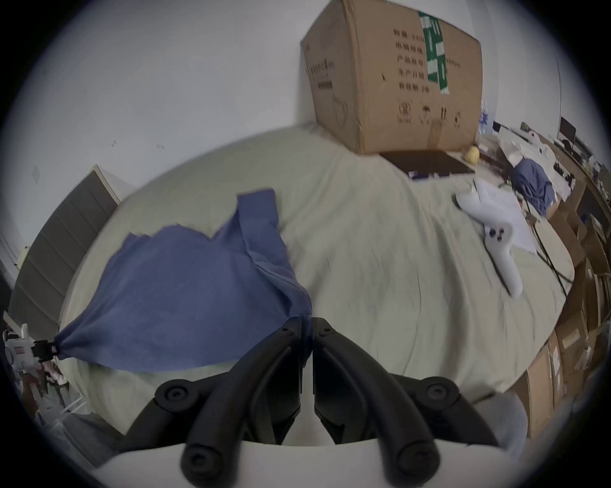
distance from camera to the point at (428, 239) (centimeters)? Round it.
~24 cm

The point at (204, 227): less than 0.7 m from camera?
Yes

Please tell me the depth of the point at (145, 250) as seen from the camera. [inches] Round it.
~12 in

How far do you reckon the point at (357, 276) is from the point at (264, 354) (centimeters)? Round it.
~17 cm

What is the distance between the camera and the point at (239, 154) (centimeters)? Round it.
~64 cm

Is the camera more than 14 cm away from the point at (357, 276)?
Yes

